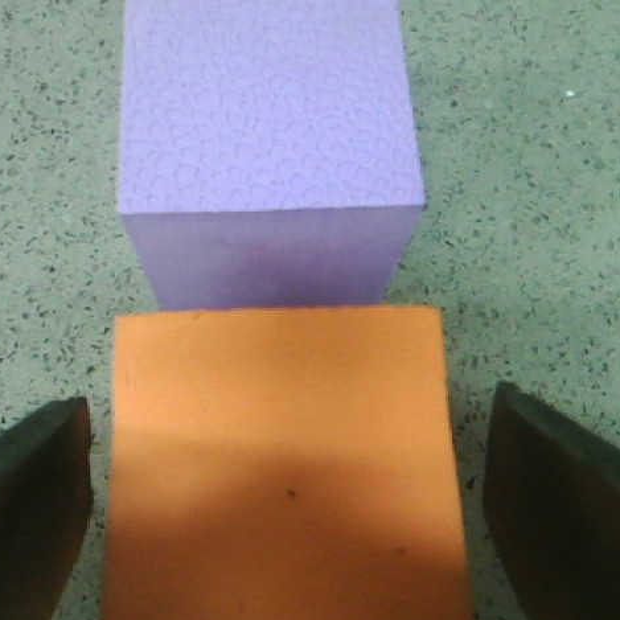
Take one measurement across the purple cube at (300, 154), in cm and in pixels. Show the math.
Real size ≈ 6.0 cm
Edges: (120, 154), (418, 154)
Size in pixels = 418 - 120 = 298 px
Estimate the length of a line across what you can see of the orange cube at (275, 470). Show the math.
Real size ≈ 5.7 cm
Edges: (111, 470), (455, 470)
Size in pixels = 455 - 111 = 344 px
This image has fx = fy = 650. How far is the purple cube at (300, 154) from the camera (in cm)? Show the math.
Distance = focal length * real size / size in pixels = 650 * 6.0 / 298 = 13.1 cm
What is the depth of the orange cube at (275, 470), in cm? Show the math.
Distance = focal length * real size / size in pixels = 650 * 5.7 / 344 = 10.8 cm
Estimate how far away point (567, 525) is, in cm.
8.6
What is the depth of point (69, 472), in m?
0.098
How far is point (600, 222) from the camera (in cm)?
19.3
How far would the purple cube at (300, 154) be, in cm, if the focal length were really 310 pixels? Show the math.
Distance = focal length * real size / size in pixels = 310 * 6.0 / 298 = 6.2 cm
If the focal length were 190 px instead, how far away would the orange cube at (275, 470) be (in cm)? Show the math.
Distance = focal length * real size / size in pixels = 190 * 5.7 / 344 = 3.1 cm
